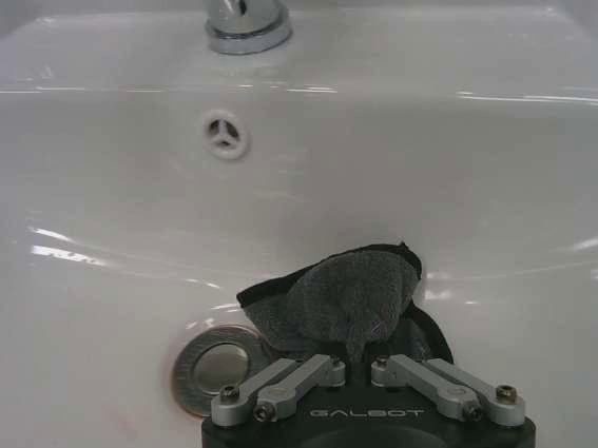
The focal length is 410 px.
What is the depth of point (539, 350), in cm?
22.3
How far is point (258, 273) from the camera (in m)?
0.268
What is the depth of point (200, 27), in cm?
26.1
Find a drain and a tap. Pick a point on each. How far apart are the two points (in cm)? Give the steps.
Drain: at (226, 136), depth ≈ 22.5 cm
Tap: at (243, 26), depth ≈ 22.8 cm
Difference across the image ≈ 6.3 cm
Depth difference = 22.8 − 22.5 = 0.3 cm
Distance = √(difference across the image² + depth difference²) = √(6.3² + 0.3²) = 6.3 cm
